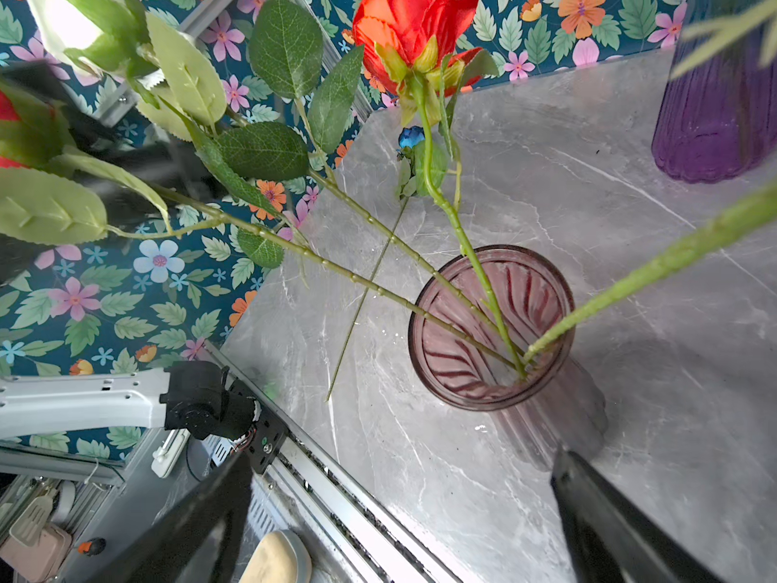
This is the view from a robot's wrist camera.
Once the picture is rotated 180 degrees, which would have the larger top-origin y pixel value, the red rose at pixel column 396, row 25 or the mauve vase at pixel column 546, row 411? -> the red rose
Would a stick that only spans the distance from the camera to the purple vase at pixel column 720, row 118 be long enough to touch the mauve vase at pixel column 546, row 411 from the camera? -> yes
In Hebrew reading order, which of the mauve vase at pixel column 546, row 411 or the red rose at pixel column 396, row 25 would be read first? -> the mauve vase
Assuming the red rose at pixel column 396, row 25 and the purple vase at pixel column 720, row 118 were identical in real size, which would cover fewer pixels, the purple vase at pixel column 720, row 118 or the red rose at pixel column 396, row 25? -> the purple vase
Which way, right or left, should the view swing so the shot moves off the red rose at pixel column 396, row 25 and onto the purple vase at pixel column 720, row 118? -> right
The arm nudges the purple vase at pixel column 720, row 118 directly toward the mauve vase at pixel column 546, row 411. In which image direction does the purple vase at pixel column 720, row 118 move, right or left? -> left
